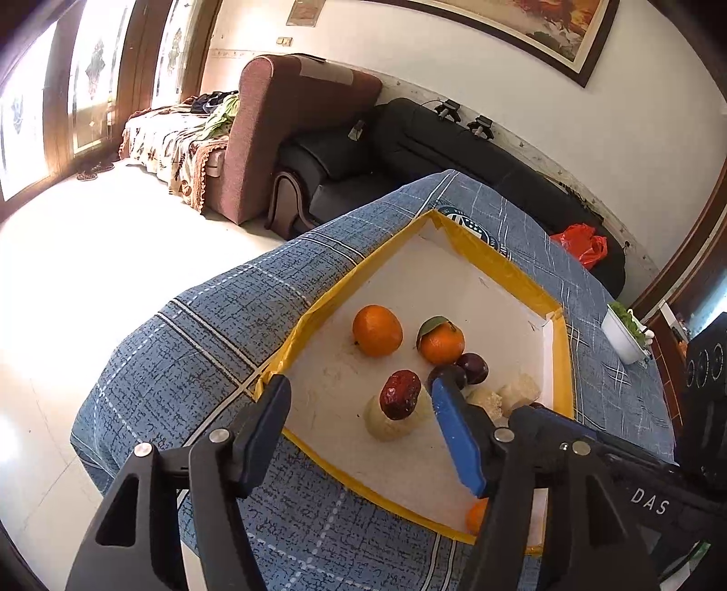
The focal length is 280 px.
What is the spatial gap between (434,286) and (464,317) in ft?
0.150

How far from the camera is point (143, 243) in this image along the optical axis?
1.077 meters

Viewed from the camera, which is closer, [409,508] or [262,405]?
[262,405]

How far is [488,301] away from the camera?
0.319 m

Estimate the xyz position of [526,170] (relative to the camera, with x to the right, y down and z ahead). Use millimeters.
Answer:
(941, -776, 1257)

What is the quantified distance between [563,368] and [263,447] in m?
0.297

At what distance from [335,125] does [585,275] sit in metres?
1.420

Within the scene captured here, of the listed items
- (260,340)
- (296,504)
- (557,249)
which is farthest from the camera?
(557,249)

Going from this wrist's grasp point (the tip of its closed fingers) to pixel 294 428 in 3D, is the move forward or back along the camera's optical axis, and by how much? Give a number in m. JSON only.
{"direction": "forward", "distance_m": 0.019}

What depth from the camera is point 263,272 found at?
214 millimetres

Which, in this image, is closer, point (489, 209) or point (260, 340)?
point (260, 340)

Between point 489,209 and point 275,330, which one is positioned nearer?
point 275,330

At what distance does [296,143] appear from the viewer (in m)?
1.141

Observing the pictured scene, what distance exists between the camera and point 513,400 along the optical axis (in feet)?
0.652

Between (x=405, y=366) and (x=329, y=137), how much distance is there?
140.8cm

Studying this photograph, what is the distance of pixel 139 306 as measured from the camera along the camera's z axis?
87.6 centimetres

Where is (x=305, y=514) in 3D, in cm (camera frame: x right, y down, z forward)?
(-2.9, 10.8, 11.3)

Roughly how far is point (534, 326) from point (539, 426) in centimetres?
25.6

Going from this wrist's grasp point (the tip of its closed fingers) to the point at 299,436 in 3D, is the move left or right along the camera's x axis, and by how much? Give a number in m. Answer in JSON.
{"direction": "left", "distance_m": 0.036}

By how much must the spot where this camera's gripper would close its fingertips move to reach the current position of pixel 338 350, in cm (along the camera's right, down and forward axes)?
(-1.7, -0.3, 6.6)

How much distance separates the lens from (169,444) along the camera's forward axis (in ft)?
0.357

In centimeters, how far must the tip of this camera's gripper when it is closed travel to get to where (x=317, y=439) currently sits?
5.5

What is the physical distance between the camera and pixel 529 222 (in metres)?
0.644

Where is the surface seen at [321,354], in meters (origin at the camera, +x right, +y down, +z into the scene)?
(-0.028, 0.033, 0.189)

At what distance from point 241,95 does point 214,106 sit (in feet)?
3.250

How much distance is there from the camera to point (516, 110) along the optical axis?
118.8cm

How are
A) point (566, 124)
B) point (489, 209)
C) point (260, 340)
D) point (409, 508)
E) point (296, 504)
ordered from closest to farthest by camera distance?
point (296, 504), point (409, 508), point (260, 340), point (489, 209), point (566, 124)
